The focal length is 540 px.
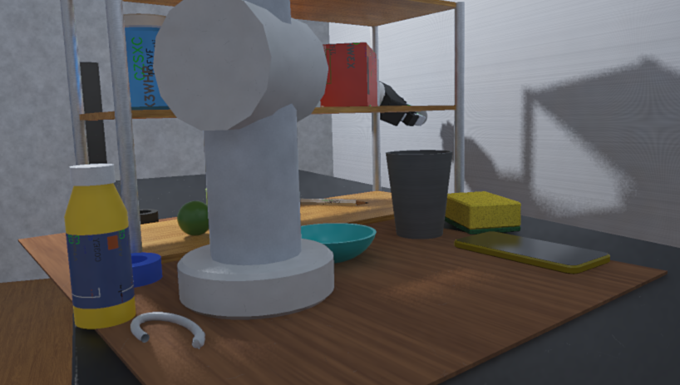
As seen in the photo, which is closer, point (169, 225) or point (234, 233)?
point (234, 233)

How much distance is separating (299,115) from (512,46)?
64.4cm

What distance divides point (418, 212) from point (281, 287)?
273mm

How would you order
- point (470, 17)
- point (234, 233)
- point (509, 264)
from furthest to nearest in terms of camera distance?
1. point (470, 17)
2. point (509, 264)
3. point (234, 233)

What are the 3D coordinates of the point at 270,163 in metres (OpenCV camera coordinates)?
(-0.053, -0.022, 0.410)

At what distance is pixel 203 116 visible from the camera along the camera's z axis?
39.0 centimetres

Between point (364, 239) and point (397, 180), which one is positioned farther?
point (397, 180)

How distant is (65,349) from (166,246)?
1.969m

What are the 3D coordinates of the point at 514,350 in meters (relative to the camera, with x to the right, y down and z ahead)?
(0.111, 0.100, 0.341)

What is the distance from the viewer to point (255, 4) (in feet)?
1.284

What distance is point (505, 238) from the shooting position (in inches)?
23.42

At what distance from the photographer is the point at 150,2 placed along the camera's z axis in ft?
2.305

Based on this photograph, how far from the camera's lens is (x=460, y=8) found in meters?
0.798

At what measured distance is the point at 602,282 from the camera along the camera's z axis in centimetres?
46.1

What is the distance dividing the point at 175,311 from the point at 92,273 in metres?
0.070

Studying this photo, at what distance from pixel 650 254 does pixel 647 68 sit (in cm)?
32.2

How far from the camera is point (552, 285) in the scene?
45.5cm

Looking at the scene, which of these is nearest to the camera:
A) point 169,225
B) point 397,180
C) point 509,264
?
point 509,264

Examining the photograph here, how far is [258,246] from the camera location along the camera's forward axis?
0.414 m

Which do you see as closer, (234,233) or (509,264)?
(234,233)

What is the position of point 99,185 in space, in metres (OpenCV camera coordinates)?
(-0.173, -0.005, 0.384)

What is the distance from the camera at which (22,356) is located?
217.0 cm

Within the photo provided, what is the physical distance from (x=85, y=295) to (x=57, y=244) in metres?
0.323
